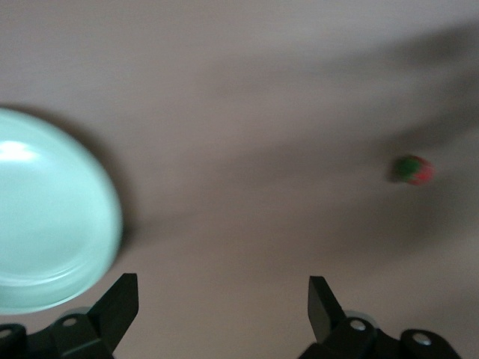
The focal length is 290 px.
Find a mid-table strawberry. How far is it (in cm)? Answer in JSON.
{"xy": [414, 170], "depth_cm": 31.8}
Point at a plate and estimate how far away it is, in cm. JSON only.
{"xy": [45, 224], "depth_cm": 28.3}
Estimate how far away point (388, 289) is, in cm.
38.9
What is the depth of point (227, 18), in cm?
25.5
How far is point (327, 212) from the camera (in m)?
0.34
